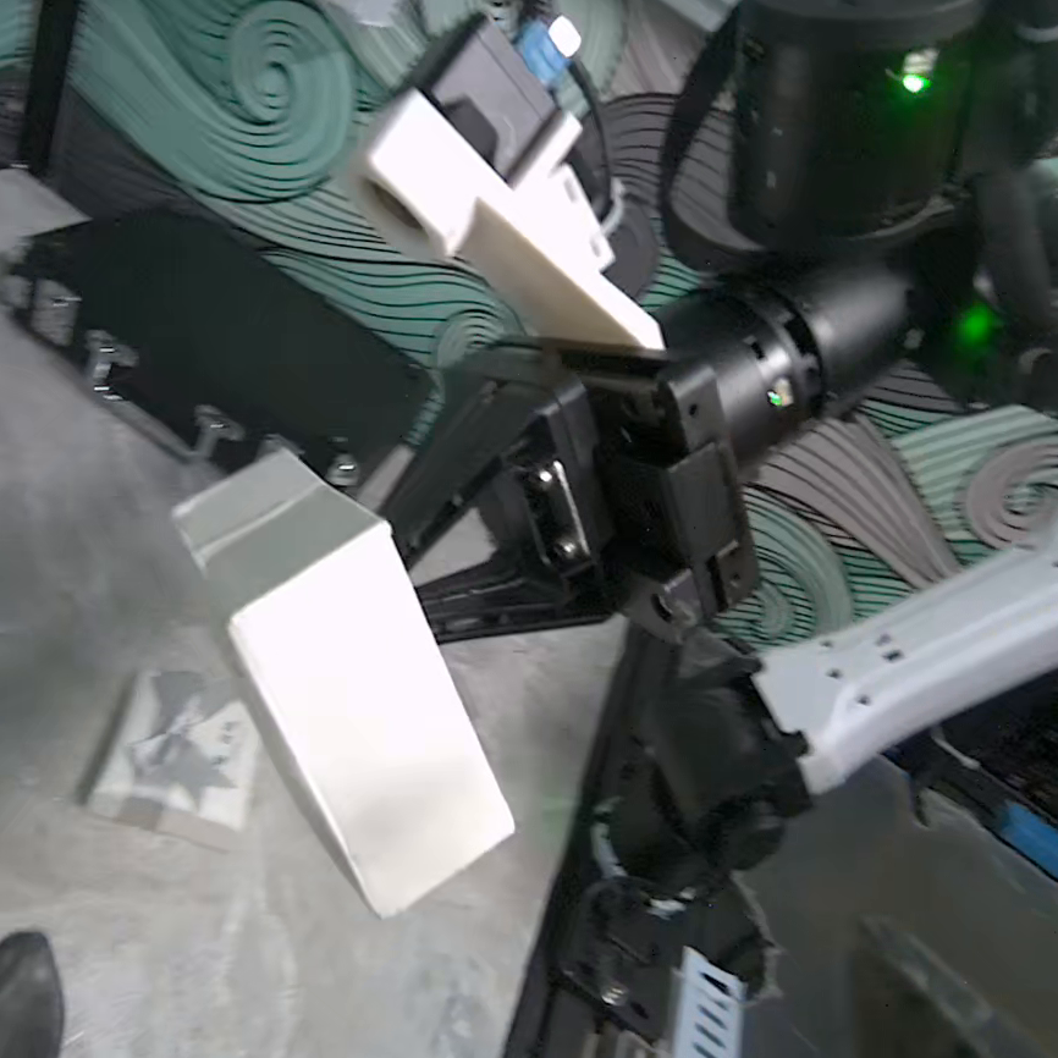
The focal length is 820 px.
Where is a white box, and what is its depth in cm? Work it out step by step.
Pixel: (370, 738)
Edges: (257, 715), (432, 640)
Apparent size = √((432 − 257)² + (715 − 640)²) = 190 px
True size ≈ 3.5 cm
Depth = focal length × true size / apparent size = 820 × 3.5 / 190 = 15.1 cm
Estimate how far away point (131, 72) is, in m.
0.784
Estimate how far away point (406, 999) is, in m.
0.400
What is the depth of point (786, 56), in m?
0.214
